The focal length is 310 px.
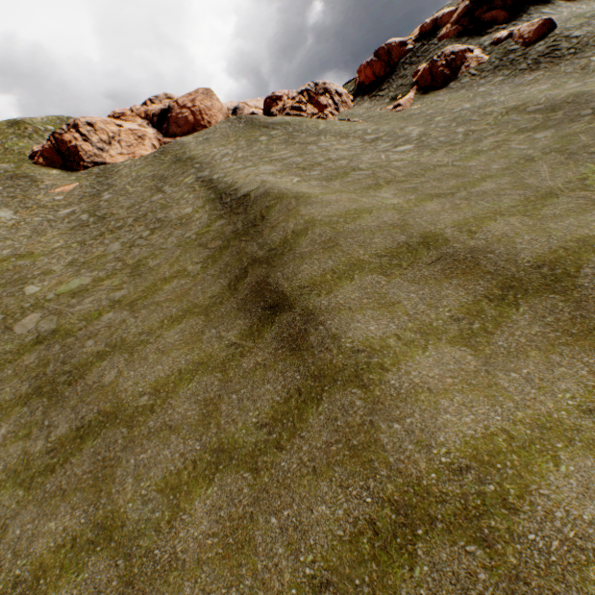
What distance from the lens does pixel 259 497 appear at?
640 cm

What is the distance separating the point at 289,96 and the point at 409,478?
47175 millimetres

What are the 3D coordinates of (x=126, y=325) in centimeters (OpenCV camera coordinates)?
(-710, 115, 1283)

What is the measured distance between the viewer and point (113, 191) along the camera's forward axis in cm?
2744

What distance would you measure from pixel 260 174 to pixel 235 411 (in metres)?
16.6

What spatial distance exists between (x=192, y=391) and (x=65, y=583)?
4.46 m

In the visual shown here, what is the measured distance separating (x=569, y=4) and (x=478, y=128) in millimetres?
28541

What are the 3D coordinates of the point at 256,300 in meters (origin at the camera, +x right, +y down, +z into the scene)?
(-1.47, 0.09, 10.99)

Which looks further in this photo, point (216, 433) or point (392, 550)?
point (216, 433)

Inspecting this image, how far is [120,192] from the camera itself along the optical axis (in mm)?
26880

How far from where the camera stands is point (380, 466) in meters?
5.89

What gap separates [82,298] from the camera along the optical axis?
15508mm

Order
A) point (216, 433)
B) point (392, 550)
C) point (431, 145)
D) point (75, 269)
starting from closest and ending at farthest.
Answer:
1. point (392, 550)
2. point (216, 433)
3. point (75, 269)
4. point (431, 145)

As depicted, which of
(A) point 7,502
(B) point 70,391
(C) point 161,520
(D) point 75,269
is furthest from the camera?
(D) point 75,269

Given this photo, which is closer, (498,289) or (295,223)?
(498,289)

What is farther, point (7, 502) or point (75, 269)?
point (75, 269)

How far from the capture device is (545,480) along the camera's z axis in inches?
200

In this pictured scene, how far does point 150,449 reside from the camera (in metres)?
8.16

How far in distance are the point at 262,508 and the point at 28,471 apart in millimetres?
7592

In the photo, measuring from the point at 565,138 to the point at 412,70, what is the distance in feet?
100

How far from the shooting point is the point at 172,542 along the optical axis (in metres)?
6.35

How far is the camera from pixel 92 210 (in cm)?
2532

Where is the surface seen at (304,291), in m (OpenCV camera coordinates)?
(0.22, -0.20, 10.14)
